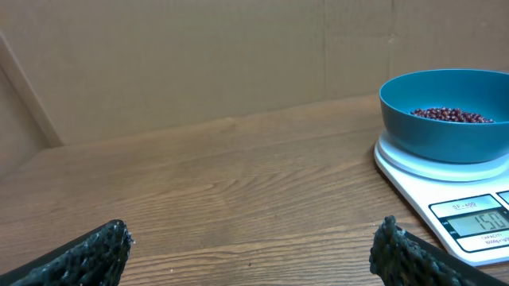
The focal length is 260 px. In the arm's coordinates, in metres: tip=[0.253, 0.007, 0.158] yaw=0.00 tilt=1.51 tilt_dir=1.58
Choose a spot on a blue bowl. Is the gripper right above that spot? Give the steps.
Blue bowl: pixel (469, 90)
Where the gripper would land: below the image
Gap right in the image ≈ 0.291 m
Gap up in the image ≈ 0.282 m
Image right, in the arm's axes = (cos(yaw), sin(yaw)) = (cos(0.00), sin(0.00)) = (1.000, 0.000)
Image up, in the arm's axes = (-sin(yaw), cos(yaw)) = (0.000, 1.000)
Move = gap right * image right + gap up * image up = 0.291 * (1.000, 0.000) + 0.282 * (0.000, 1.000) = (0.291, 0.282) m
Goal = tip + move = (0.253, 0.007) + (0.291, 0.282) = (0.544, 0.289) m
Length of the move = sqrt(0.291^2 + 0.282^2) = 0.405 m
Lined up (within 0.02 m)? 0.405 >= 0.02, so no
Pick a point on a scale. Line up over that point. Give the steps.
Scale: pixel (456, 193)
Where the gripper would land: below the image
Gap right in the image ≈ 0.198 m
Gap up in the image ≈ 0.146 m
Image right, in the arm's axes = (cos(yaw), sin(yaw)) = (cos(0.00), sin(0.00)) = (1.000, 0.000)
Image up, in the arm's axes = (-sin(yaw), cos(yaw)) = (0.000, 1.000)
Move = gap right * image right + gap up * image up = 0.198 * (1.000, 0.000) + 0.146 * (0.000, 1.000) = (0.198, 0.146) m
Goal = tip + move = (0.253, 0.007) + (0.198, 0.146) = (0.451, 0.153) m
Length of the move = sqrt(0.198^2 + 0.146^2) = 0.246 m
Lined up already (within 0.02 m)? 0.246 >= 0.02, so no
